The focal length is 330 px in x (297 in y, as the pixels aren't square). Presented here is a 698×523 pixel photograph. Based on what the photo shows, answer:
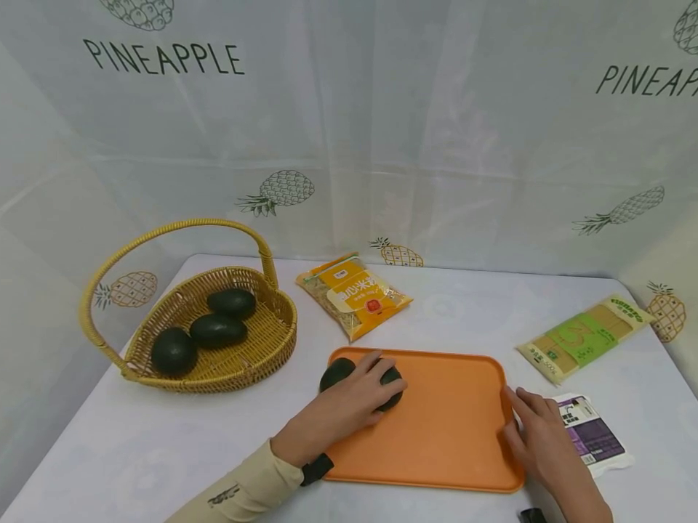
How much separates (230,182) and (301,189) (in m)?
0.12

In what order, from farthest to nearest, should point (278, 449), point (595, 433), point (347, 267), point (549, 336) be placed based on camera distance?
point (347, 267), point (549, 336), point (595, 433), point (278, 449)

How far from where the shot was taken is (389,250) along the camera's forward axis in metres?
0.73

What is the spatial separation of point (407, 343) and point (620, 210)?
46.2 centimetres

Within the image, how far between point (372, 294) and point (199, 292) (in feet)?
1.08

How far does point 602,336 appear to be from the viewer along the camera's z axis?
0.57 metres

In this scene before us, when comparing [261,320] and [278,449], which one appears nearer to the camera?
[278,449]

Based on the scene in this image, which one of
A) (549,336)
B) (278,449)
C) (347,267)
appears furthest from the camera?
(347,267)

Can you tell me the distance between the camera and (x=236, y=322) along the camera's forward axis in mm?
611

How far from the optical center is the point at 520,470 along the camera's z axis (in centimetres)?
44.0

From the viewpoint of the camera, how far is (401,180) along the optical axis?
0.55 metres

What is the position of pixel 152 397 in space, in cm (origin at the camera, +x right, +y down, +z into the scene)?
(-30.6, 23.7, 55.5)

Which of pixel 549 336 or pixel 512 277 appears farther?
pixel 512 277

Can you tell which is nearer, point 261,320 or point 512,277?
point 261,320

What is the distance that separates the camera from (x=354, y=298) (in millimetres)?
635

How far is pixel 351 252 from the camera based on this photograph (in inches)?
29.88

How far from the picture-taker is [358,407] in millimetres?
403

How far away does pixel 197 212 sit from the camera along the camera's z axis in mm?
666

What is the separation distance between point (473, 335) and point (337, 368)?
0.26 metres

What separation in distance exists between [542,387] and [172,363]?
60.4 cm

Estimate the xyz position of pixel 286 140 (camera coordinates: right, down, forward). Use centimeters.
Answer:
(-9.3, -20.4, 51.3)

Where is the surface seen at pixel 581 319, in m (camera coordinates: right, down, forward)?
(0.447, 0.125, 0.596)

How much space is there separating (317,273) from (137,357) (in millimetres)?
337
